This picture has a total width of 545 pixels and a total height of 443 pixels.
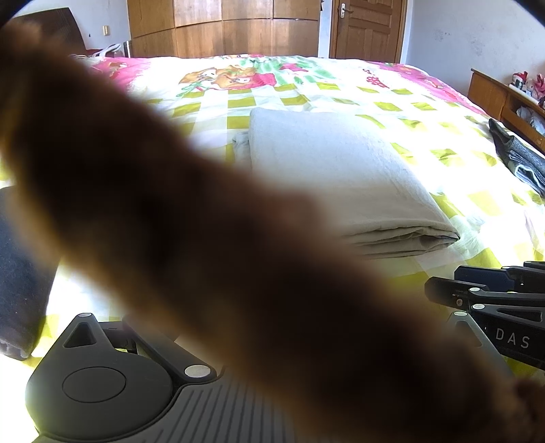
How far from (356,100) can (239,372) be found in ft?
1.863

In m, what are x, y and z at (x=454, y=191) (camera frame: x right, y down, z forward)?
(0.246, -0.060, 0.280)

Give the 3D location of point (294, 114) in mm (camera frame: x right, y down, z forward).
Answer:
(26, -151, 293)

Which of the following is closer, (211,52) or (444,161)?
(444,161)

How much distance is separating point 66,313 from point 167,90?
2.096 ft

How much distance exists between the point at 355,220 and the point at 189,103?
45.8cm

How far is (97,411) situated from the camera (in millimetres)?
36

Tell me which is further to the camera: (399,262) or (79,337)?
(399,262)

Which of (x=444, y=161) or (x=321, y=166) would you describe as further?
(x=444, y=161)

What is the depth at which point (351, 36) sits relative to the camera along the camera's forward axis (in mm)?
2079

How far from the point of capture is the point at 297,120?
0.930 feet

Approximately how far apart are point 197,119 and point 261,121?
191 mm

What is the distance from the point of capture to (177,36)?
1565mm

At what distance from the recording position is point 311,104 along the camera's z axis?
42.5 centimetres

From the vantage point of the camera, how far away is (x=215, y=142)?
32.1 cm

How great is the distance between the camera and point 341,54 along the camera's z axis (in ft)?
7.370

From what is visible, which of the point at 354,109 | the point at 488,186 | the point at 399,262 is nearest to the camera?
the point at 399,262

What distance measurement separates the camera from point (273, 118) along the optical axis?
27.5 cm

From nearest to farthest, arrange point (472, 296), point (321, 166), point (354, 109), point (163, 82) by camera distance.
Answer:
point (472, 296)
point (321, 166)
point (354, 109)
point (163, 82)

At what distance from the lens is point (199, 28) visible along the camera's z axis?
60.87 inches

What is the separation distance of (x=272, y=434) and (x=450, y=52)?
2861mm

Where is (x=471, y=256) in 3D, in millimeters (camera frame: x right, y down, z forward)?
(196, 21, 196)

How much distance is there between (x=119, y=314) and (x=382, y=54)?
3312 millimetres
